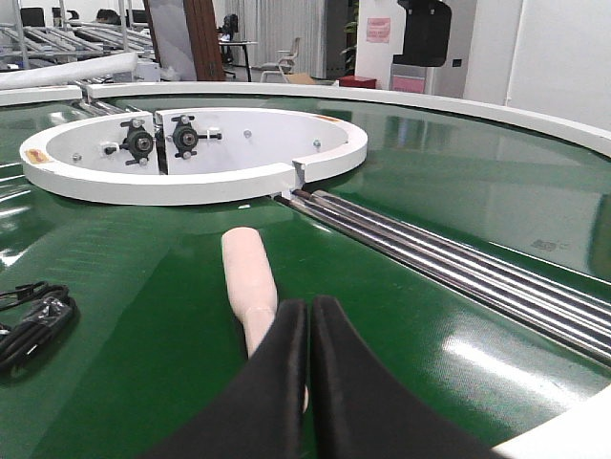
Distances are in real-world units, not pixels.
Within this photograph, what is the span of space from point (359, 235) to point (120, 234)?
294 mm

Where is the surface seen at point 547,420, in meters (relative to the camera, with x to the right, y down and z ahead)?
(0.163, 0.140, 0.323)

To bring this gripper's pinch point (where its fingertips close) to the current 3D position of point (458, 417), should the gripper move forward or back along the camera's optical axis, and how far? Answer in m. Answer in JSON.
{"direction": "forward", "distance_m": 0.204}

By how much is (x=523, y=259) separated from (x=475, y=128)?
744 millimetres

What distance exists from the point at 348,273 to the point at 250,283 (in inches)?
6.45

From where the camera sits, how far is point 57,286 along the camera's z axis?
441 millimetres

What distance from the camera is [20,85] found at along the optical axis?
1.775m

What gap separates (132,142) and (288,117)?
1.205 feet

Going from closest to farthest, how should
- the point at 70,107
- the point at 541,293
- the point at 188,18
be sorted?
the point at 541,293 < the point at 70,107 < the point at 188,18

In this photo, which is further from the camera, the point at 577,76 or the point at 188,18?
the point at 577,76

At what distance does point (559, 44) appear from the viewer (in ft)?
10.303

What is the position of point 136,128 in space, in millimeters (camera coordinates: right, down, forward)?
(-382, -192, 1070)

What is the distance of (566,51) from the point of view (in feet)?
10.231

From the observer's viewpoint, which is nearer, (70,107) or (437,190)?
(437,190)

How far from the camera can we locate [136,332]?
1.329ft

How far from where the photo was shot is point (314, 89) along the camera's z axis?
1.710 m

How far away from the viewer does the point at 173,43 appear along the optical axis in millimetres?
2193

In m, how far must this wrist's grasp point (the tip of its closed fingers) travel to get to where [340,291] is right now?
0.355

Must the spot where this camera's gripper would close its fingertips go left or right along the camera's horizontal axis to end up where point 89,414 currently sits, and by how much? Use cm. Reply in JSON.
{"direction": "left", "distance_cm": 14.5}

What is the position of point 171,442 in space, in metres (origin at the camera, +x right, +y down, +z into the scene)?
(-0.017, 0.029, 0.061)

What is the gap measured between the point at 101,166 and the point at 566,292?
2.934ft

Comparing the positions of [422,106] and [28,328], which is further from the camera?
[422,106]

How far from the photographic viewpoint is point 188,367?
36.4cm

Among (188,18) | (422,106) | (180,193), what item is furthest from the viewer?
(188,18)

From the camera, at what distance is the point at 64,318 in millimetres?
405

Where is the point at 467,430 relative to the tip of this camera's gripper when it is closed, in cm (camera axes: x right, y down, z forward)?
(10.6, 11.3, 19.4)

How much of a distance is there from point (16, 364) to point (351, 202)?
46.9cm
